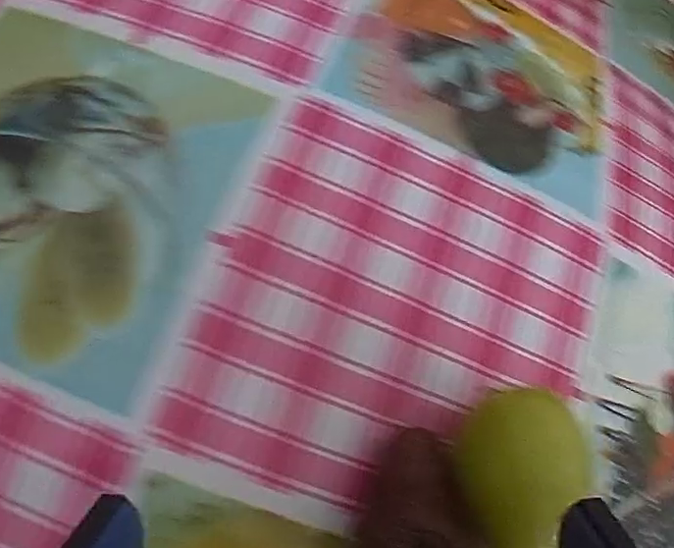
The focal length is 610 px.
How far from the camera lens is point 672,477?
185 mm

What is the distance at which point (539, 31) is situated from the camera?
0.252 m

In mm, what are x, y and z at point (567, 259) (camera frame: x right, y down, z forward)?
(80, -6, 200)

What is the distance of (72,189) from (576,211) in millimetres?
171

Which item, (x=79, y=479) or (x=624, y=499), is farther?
(x=624, y=499)

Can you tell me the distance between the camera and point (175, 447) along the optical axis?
145 millimetres

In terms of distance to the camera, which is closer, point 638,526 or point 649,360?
point 638,526

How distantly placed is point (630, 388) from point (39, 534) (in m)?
0.192

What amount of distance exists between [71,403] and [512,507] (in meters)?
0.114

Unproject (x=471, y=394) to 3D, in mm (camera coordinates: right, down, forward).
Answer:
(40, 36, 175)

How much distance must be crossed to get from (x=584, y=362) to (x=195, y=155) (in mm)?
143

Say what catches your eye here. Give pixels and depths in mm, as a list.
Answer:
- green oval fruit (522, 473): 135 mm

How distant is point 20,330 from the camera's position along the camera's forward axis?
145 mm

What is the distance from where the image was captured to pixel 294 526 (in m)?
0.145

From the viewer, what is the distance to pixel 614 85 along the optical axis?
25.4 centimetres

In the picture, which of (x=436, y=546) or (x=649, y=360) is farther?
(x=649, y=360)

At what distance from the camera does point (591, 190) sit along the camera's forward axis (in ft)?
0.707

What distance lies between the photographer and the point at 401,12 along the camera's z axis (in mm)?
220
